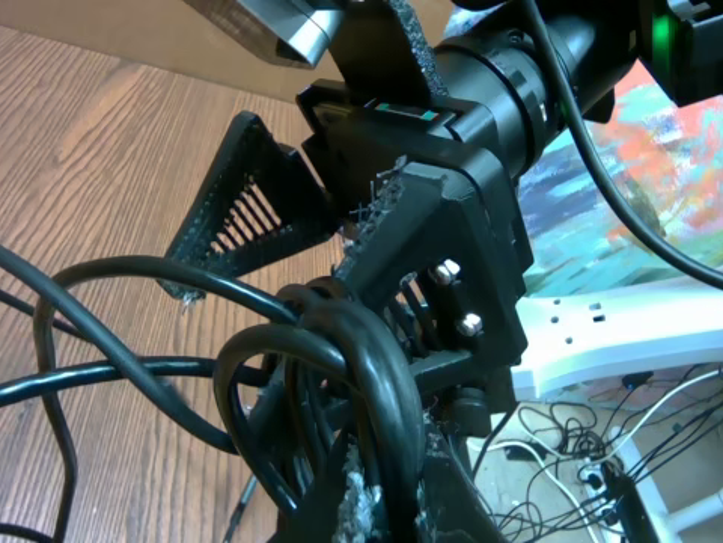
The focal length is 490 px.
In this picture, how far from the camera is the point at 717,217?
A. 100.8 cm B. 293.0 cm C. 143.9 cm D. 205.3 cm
A.
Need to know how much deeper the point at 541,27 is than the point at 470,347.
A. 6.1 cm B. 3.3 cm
B.
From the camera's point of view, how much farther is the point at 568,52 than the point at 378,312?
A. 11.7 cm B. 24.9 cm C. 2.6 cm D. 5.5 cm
D.
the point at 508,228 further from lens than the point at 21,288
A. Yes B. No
B.
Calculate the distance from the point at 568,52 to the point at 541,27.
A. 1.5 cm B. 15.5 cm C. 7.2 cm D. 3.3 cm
A.
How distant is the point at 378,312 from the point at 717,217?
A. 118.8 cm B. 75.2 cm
A.
